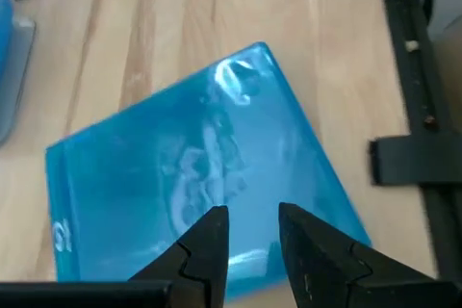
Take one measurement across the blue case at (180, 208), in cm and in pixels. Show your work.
Physical size: about 16.1 cm
Edges: (57, 270), (317, 140)
Size in pixels = sqrt((317 - 57)^2 + (270 - 140)^2) = 291 px
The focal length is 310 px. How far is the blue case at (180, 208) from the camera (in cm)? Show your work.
Depth = focal length * physical size / size in pixels = 310 * 16.1 / 291 = 17.2 cm
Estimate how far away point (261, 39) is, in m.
0.22
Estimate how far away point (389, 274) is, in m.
0.06
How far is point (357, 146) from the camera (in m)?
0.17
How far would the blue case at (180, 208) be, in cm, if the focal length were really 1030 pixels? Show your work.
Depth = focal length * physical size / size in pixels = 1030 * 16.1 / 291 = 57.0 cm
